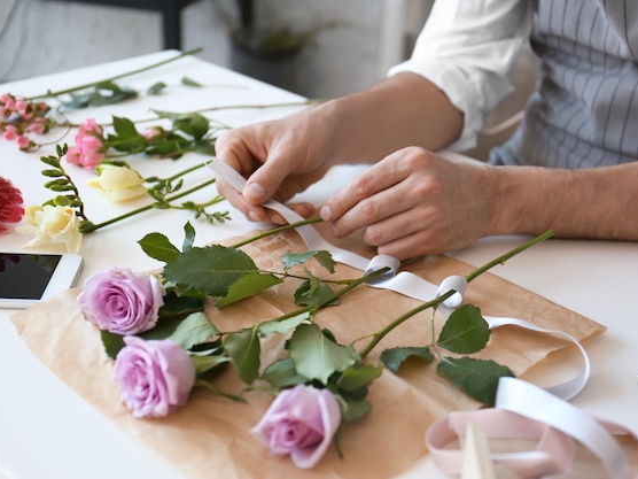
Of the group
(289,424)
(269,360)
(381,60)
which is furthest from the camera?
(381,60)

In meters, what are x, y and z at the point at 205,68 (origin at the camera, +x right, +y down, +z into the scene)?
(-0.20, -0.31, 1.58)

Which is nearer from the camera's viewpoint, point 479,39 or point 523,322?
point 523,322

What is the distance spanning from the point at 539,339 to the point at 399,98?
559 millimetres

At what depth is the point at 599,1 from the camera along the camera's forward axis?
119 centimetres

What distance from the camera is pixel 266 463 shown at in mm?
643

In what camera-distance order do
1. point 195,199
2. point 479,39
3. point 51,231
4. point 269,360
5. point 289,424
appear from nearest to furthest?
point 289,424 → point 269,360 → point 51,231 → point 195,199 → point 479,39

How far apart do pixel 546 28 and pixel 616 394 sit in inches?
29.5

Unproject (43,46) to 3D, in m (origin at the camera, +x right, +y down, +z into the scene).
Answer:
(-1.09, -0.76, 3.47)

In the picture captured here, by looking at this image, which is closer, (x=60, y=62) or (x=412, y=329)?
(x=412, y=329)

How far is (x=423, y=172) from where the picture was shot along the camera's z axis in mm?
978

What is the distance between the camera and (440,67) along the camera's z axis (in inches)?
53.0

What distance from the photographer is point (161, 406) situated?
0.68 metres

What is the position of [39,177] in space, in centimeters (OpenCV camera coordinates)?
(-36, -8, 113)

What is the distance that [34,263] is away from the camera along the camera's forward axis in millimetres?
924

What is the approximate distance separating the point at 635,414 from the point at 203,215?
0.56 m

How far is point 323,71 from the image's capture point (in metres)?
3.35

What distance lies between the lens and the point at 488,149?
1604 mm

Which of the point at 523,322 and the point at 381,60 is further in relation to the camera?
the point at 381,60

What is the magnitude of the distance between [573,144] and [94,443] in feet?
3.11

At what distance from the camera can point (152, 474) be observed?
65 cm

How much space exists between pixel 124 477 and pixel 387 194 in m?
0.45

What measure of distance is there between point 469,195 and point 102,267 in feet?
1.37
